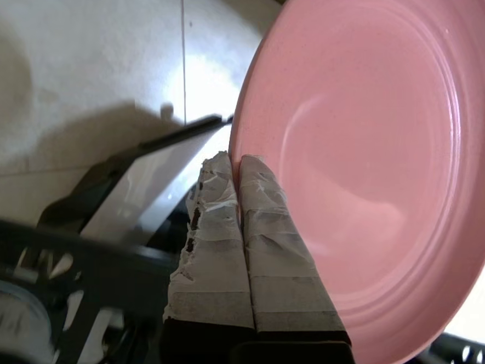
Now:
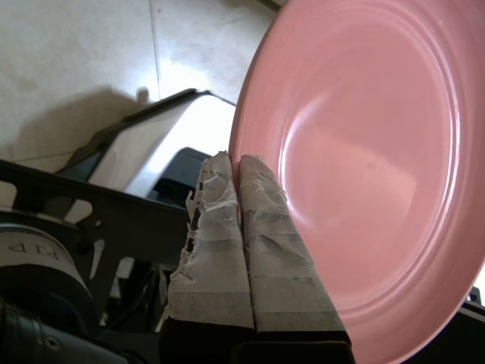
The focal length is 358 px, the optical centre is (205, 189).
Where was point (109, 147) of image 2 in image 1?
[122, 175]
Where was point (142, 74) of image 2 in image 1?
[168, 89]
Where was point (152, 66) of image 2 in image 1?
[179, 81]
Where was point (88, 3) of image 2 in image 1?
[117, 13]
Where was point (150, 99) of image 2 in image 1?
[174, 116]
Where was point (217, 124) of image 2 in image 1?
hidden
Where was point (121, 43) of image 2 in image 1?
[149, 56]
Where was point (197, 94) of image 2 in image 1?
[221, 123]
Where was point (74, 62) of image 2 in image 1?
[97, 75]
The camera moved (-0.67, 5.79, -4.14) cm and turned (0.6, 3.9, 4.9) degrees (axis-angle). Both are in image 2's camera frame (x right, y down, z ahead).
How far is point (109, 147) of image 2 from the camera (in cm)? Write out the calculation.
In image 1: (122, 175)
Lens distortion: small
Without the rotation = (122, 175) rotated by (-0.6, -3.9, -4.9) degrees = (95, 187)
Shift in y = 187 - 147 = 40 px
Pixels from centre = 187 - 189 = -2 px
Depth = (focal length * move down - pixels from centre * move ahead) / shift = (358 * 5.79 - (-2) * (-4.14)) / 40 = (2072.82 - 8.28) / 40 = 2064.54 / 40 = 51.6 cm
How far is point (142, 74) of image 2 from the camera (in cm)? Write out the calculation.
In image 1: (168, 89)
Lens distortion: small
Without the rotation = (168, 89) rotated by (-0.6, -3.9, -4.9) degrees = (135, 97)
Shift in y = 97 - 74 = 23 px
Pixels from centre = 97 - 189 = -92 px
Depth = (focal length * move down - pixels from centre * move ahead) / shift = (358 * 5.79 - (-92) * (-4.14)) / 23 = (2072.82 - 380.88) / 23 = 1691.94 / 23 = 73.6 cm
